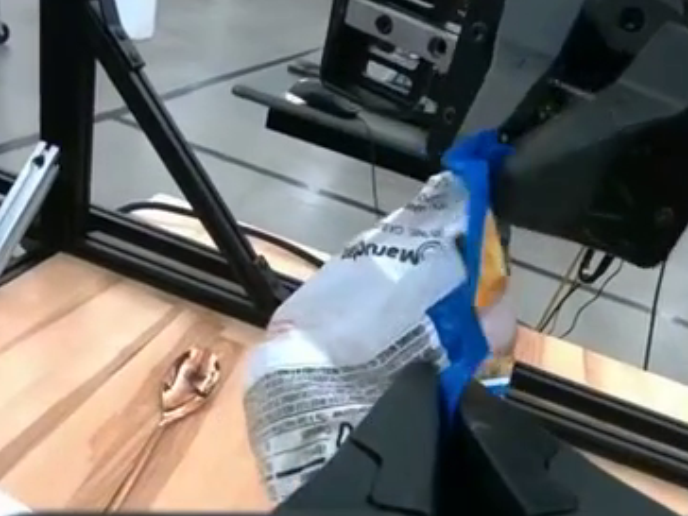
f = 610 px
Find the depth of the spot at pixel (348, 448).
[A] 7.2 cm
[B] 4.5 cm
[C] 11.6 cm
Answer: [A]
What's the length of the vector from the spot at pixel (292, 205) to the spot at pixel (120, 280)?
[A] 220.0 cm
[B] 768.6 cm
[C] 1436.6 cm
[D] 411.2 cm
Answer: [A]
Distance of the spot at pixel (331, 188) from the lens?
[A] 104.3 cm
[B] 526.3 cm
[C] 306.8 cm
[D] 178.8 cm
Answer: [C]
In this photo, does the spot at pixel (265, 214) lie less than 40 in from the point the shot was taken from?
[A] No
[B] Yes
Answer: [A]
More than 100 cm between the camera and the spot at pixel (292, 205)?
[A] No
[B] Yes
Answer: [B]
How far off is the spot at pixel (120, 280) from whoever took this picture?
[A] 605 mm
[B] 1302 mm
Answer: [A]
